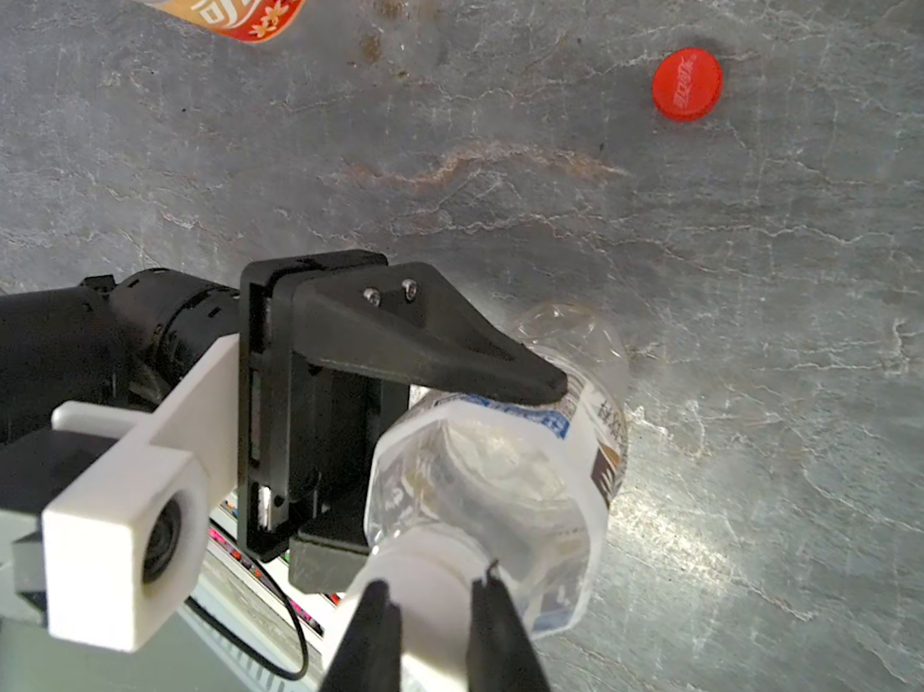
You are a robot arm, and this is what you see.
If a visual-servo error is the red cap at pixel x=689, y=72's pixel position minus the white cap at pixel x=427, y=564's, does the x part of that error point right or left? Right.
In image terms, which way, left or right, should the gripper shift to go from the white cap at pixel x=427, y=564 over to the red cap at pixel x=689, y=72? Right.
